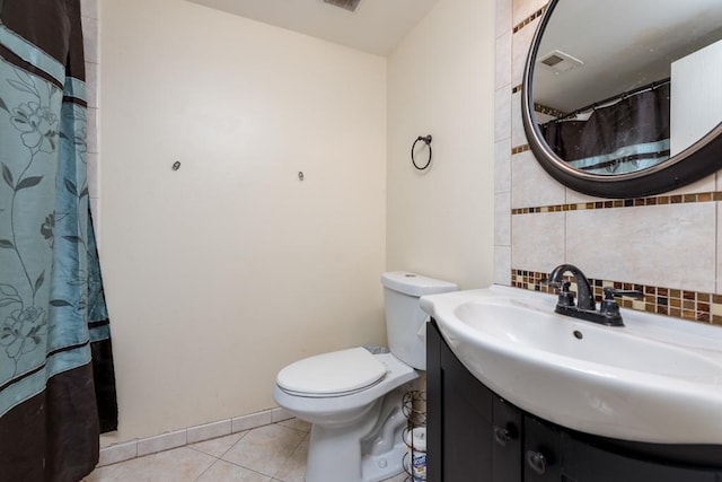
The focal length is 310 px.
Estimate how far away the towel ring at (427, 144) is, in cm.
150.2
